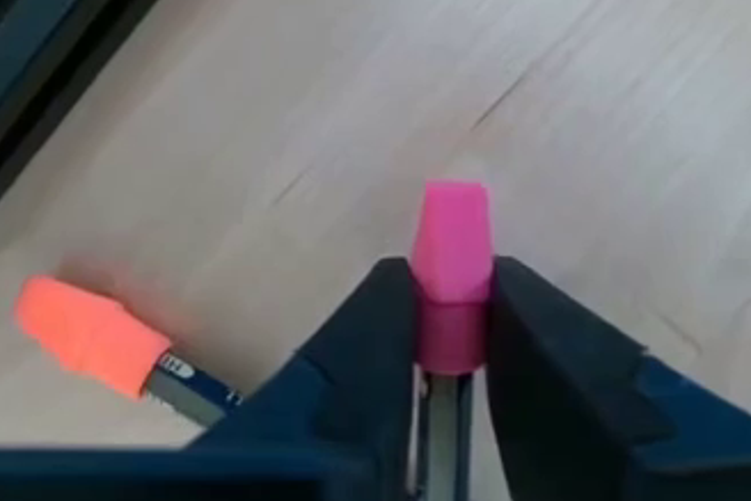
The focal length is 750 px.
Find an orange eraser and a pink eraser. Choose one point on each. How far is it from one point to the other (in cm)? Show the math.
Orange eraser: pixel (101, 344), depth ≈ 11.8 cm
Pink eraser: pixel (452, 239), depth ≈ 9.9 cm
Difference in the image plane ≈ 5.7 cm
Depth difference = 11.8 − 9.9 = 1.9 cm
Total distance = √(difference in the image plane² + depth difference²) = √(5.7² + 1.9²) = 6.0 cm
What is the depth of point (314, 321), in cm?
12.0
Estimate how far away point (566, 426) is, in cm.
7.3
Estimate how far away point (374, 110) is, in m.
0.12
